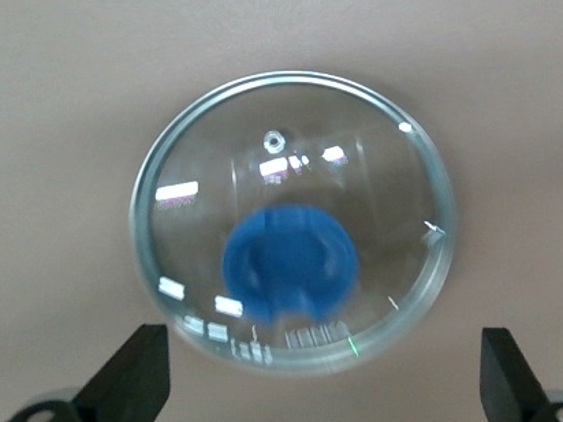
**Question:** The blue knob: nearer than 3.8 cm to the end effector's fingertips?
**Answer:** no

